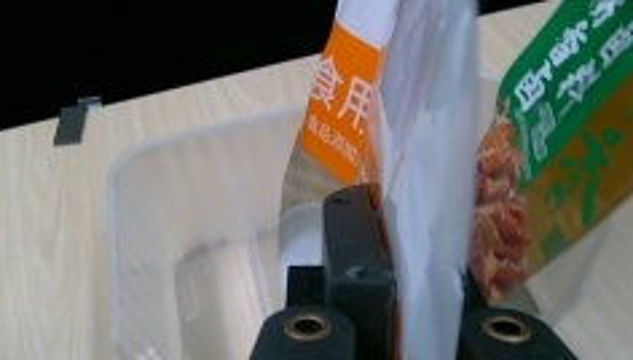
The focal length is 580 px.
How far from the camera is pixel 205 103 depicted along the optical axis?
48.8cm

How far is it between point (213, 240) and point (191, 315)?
0.179 ft

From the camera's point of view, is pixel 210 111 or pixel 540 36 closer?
pixel 540 36

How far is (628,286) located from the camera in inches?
13.87

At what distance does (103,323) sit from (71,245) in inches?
2.76

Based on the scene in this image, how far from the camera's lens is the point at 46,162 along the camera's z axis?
0.451 metres

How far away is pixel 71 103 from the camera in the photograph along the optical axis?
3.334ft

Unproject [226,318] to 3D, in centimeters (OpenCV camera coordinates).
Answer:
(-5.5, 8.4, 35.4)

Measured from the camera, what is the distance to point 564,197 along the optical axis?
24.0 centimetres

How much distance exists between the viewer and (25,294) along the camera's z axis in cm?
37.2

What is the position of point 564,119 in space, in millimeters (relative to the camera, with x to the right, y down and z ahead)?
(112, -27, 263)

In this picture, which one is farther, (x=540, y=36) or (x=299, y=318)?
(x=540, y=36)

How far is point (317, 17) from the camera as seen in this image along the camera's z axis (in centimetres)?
101.8

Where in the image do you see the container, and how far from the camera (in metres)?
(189, 256), 0.382 metres

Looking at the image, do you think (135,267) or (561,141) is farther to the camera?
(135,267)

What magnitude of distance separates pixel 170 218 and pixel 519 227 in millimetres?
209

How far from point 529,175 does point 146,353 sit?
0.199 meters

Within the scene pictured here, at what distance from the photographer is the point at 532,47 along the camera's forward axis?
1.058 feet
